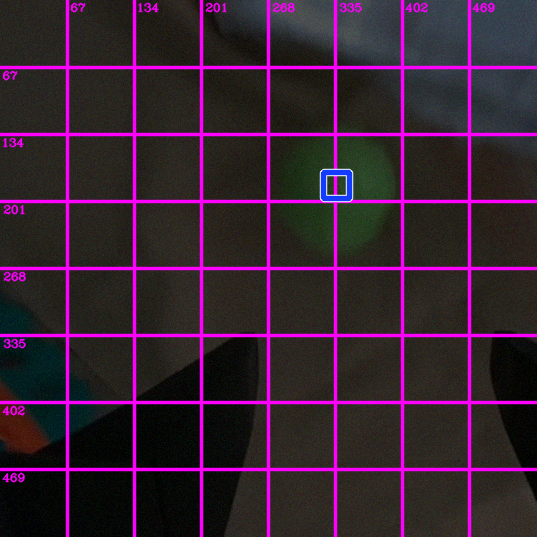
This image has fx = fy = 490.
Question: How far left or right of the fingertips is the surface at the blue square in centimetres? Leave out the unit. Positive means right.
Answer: -0.9

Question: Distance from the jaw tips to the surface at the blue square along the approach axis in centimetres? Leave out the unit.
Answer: 9.2

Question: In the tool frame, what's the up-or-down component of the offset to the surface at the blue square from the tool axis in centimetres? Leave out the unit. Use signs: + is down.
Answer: -1.9

